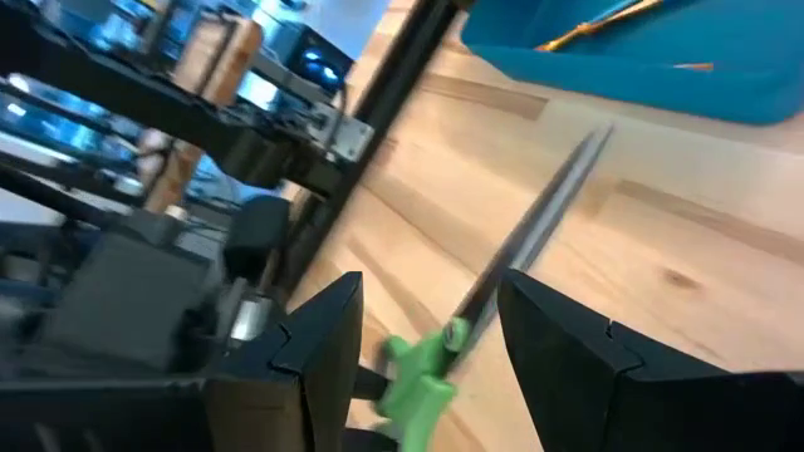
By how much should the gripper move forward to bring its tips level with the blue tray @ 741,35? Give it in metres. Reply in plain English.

The axial distance from the jaws to the blue tray @ 741,35 is 0.197 metres.

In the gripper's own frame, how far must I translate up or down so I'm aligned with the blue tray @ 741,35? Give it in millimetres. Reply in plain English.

The up/down move of the end effector in its own frame that lines it up with the blue tray @ 741,35 is 77 millimetres up.

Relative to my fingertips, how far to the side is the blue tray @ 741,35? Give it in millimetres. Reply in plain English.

I need to move sideways to line up with the blue tray @ 741,35, and the move is 214 millimetres right.

